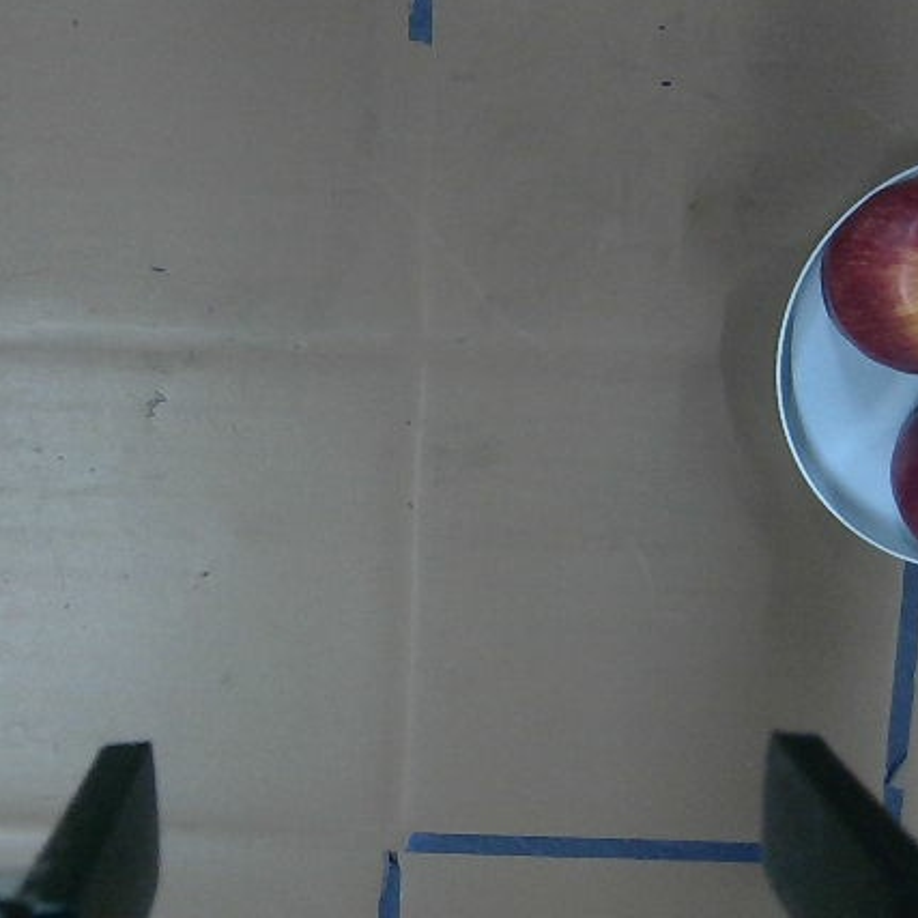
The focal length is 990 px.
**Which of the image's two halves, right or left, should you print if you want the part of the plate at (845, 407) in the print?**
Right

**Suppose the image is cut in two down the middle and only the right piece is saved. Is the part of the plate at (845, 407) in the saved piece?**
Yes

